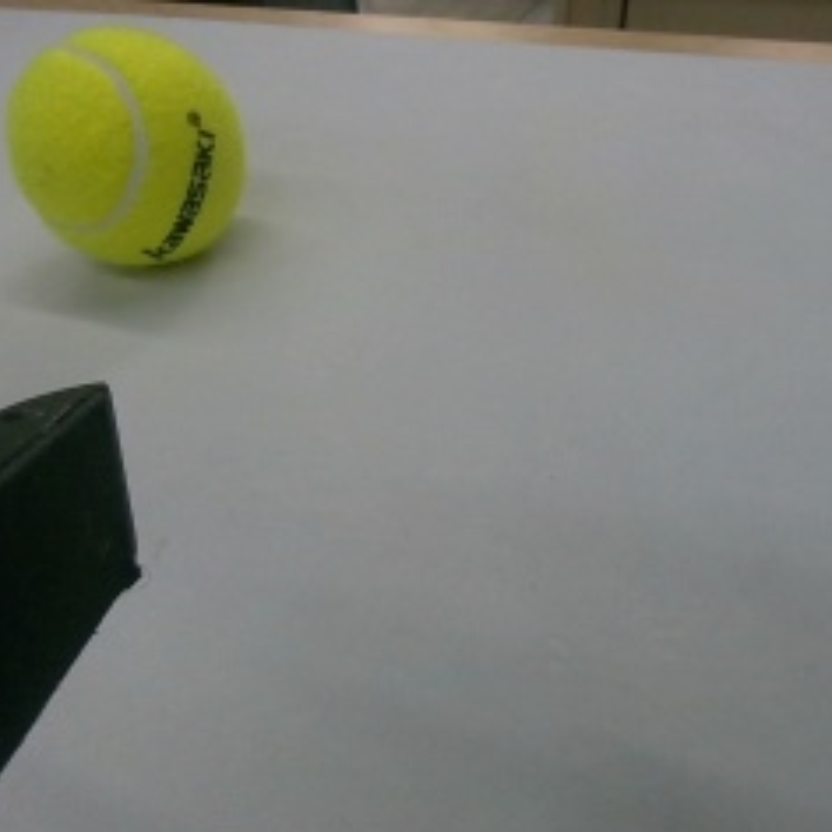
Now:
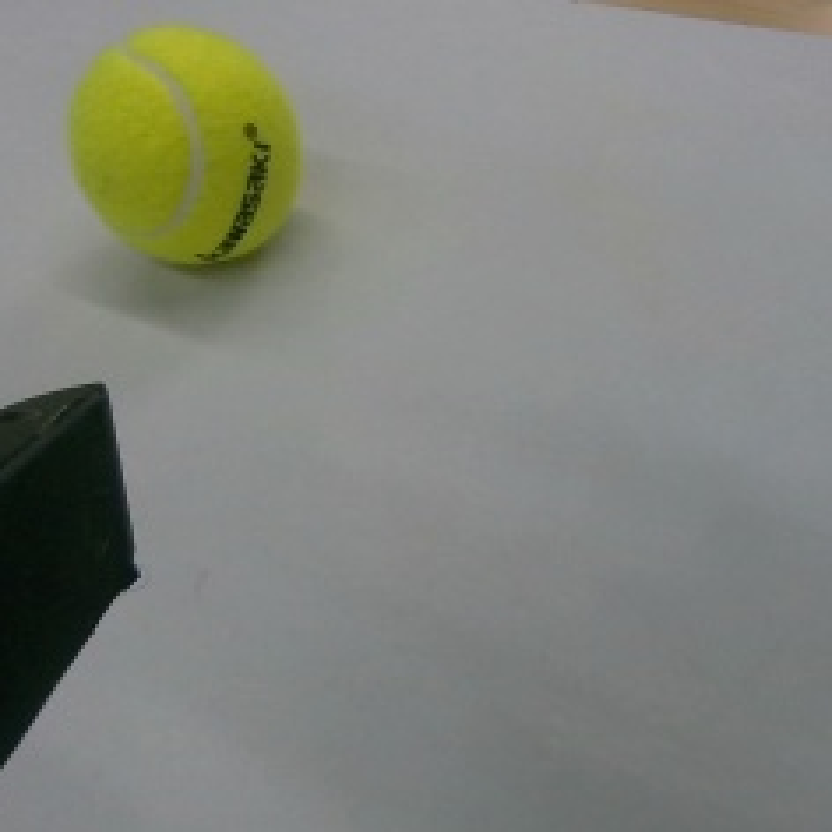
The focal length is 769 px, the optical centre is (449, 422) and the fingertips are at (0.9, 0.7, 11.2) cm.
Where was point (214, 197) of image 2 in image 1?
[159, 183]
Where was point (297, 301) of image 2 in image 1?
[249, 295]
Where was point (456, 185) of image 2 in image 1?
[400, 190]
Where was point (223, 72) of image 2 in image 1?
[164, 63]
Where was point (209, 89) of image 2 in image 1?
[151, 77]
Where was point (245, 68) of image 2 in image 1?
[185, 62]
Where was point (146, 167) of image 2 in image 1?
[88, 152]
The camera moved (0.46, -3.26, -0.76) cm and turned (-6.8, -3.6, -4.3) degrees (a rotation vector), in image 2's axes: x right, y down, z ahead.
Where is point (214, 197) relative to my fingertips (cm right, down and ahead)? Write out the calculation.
Match in image 1: (159, 183)
Lens distortion: small
Without the rotation = (159, 183) rotated by (6.8, 3.6, 4.3) degrees = (223, 65)
Shift in y = 65 - 197 = -132 px
Pixels from centre = 65 - 422 = -357 px
Depth = (focal length * move down - pixels from centre * move ahead) / shift = (769 * (-3.26) - (-357) * (-0.76)) / (-132) = (-2506.94 - 271.32) / (-132) = -2778.26 / (-132) = 21.0 cm
Right of the camera = (x - centre x) * depth / focal length = (214 - 449) * 21.0 / 769 = -6.4 cm
Down from the camera = (y - centre y) * depth / focal length = (197 - 422) * 21.0 / 769 = -6.1 cm
From the fingertips = (right, down, depth) - fingertips = (-6.4, -6.1, 21.0) - (0.9, 0.7, 11.2) = (-7.3, -6.8, 9.8) cm
Between the fingers? no
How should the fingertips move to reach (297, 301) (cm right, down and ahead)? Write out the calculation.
Match in image 1: (249, 295)
Lens distortion: small
Without the rotation = (249, 295) rotated by (6.8, 3.6, 4.3) degrees = (309, 188)
Shift in y = 188 - 301 = -113 px
Pixels from centre = 188 - 422 = -234 px
Depth = (focal length * move down - pixels from centre * move ahead) / shift = (769 * (-3.26) - (-234) * (-0.76)) / (-113) = (-2506.94 - 177.84) / (-113) = -2684.78 / (-113) = 23.8 cm
Right of the camera = (x - centre x) * depth / focal length = (297 - 449) * 23.8 / 769 = -4.7 cm
Down from the camera = (y - centre y) * depth / focal length = (301 - 422) * 23.8 / 769 = -3.7 cm
From the fingertips = (right, down, depth) - fingertips = (-4.7, -3.7, 23.8) - (0.9, 0.7, 11.2) = (-5.6, -4.4, 12.6) cm
Between the fingers? no
